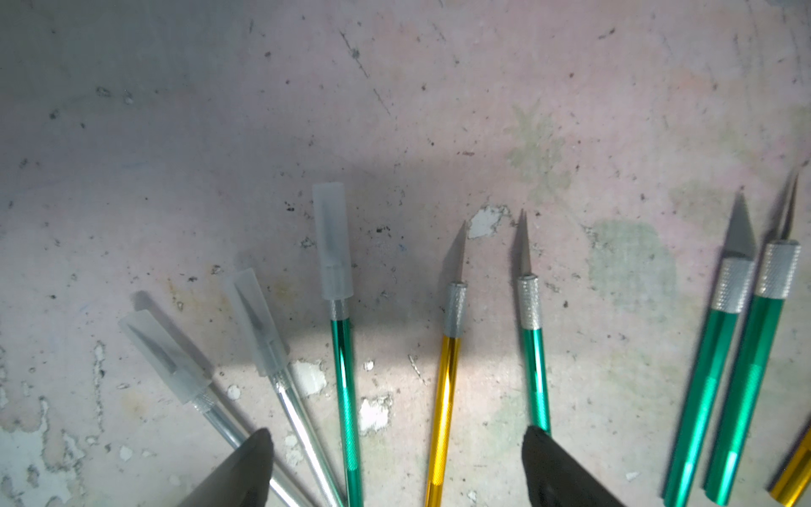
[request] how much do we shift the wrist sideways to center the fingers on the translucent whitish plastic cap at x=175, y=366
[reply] 0.089 m left
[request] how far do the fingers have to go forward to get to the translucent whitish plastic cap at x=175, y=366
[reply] 0.024 m
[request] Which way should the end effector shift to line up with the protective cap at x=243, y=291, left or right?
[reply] left
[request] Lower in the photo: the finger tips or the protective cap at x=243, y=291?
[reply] the finger tips
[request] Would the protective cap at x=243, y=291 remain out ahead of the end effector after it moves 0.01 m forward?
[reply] yep
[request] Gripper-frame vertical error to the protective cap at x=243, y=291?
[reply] 0.031 m up
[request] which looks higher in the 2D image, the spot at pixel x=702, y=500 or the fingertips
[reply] the fingertips
